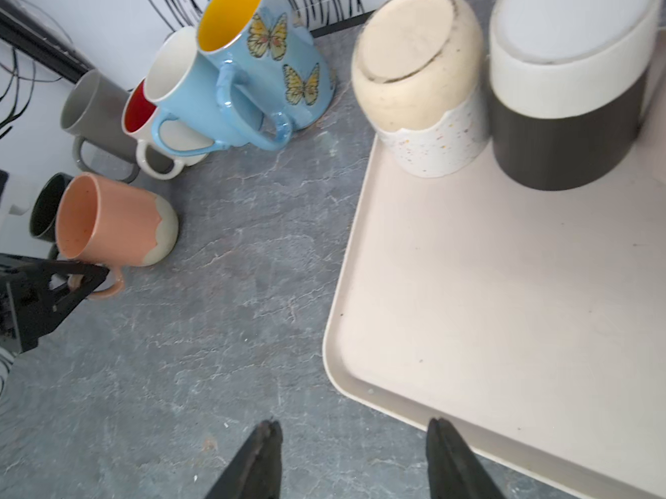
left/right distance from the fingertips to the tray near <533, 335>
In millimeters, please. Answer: right: 116
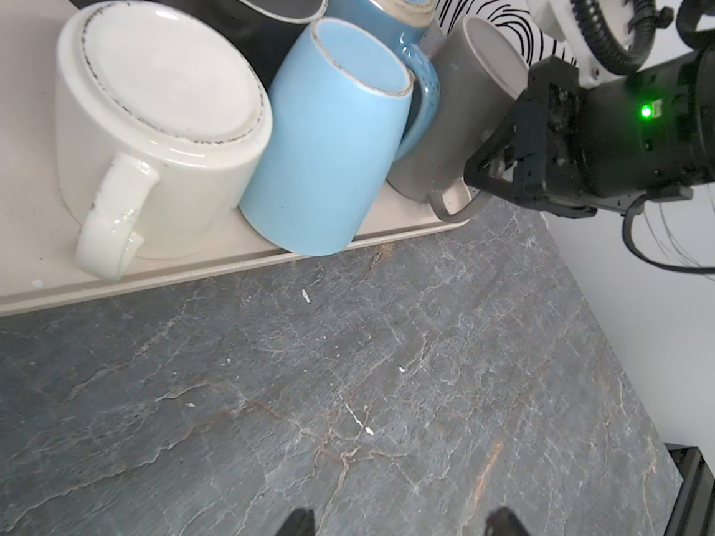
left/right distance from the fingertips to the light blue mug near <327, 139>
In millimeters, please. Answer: left: 35
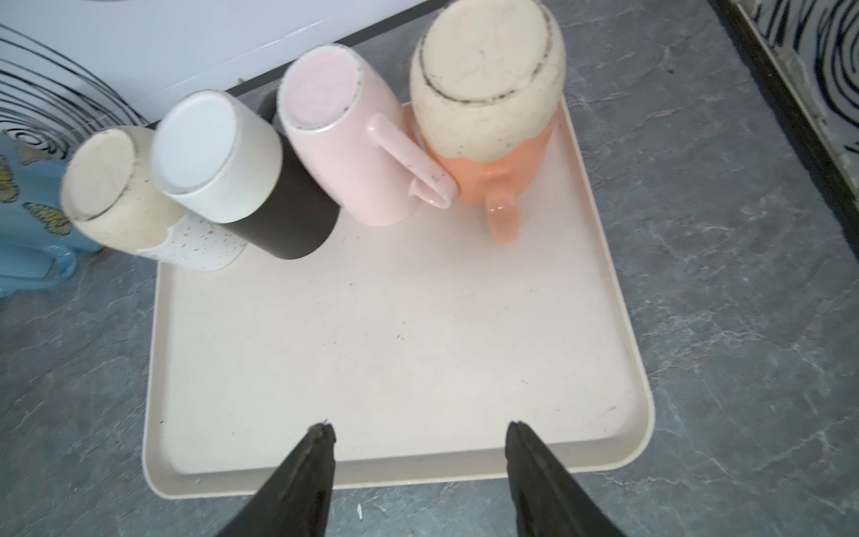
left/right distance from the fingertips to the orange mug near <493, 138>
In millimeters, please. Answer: right: 42
